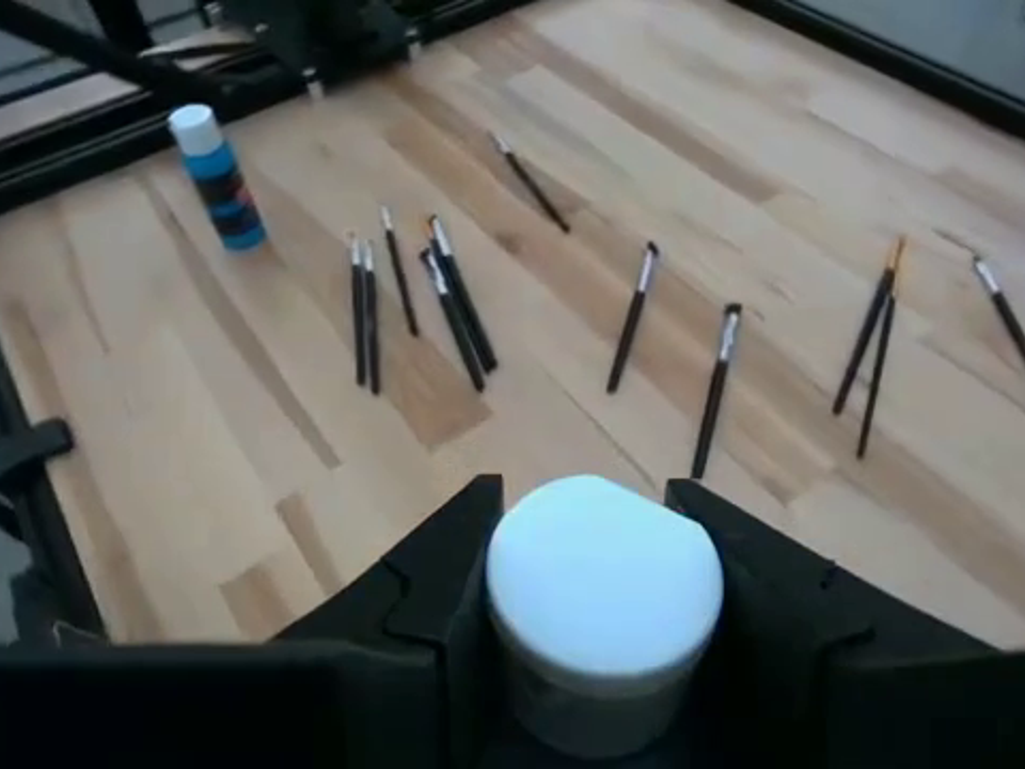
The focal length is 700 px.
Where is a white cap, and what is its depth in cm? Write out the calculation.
Location: (601, 565)
Edges: (491, 538), (705, 641)
Size in the image = √((705 − 491)² + (641 − 538)²) = 237 px
Actual size ≈ 2.6 cm
Depth = focal length × actual size / size in the image = 700 × 2.6 / 237 = 7.7 cm
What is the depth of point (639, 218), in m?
0.517
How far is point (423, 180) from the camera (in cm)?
55.5
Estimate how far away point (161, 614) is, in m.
0.351
